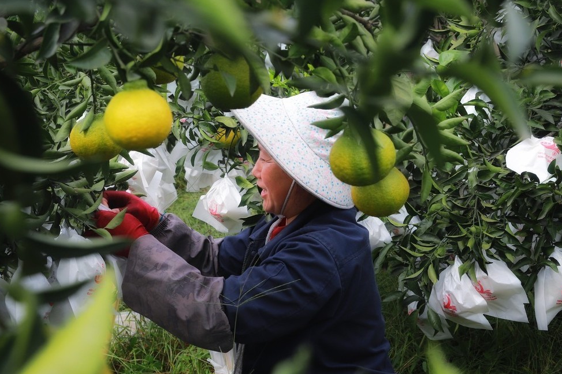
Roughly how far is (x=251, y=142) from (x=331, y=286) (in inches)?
30.3

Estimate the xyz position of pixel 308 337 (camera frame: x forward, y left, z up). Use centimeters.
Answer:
(132, -6, -31)

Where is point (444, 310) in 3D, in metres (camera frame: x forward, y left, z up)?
(1.80, -0.45, -0.34)

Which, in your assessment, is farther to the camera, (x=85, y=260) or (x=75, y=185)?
(x=85, y=260)

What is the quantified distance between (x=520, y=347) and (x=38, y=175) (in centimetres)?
194

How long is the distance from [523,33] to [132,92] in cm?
38

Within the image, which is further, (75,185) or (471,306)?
(471,306)

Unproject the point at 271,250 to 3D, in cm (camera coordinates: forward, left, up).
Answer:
(140, 2, -14)

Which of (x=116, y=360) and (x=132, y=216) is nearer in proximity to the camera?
(x=132, y=216)

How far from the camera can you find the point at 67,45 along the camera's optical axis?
909 millimetres

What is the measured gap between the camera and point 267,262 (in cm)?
133

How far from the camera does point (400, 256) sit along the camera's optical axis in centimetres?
185

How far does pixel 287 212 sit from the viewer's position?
56.1 inches

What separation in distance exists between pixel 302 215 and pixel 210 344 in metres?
0.34

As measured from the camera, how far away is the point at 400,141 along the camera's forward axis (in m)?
0.78

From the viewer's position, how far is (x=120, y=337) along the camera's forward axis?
2136 mm

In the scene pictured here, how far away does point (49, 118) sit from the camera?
141 centimetres

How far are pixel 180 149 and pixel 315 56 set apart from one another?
2.68 metres

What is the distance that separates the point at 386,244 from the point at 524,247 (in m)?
0.37

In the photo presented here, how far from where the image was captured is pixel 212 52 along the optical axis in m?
0.61

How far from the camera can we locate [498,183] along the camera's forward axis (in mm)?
1691

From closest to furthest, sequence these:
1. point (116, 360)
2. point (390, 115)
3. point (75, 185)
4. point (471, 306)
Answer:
point (390, 115)
point (75, 185)
point (471, 306)
point (116, 360)

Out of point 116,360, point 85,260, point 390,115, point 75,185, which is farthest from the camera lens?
point 116,360
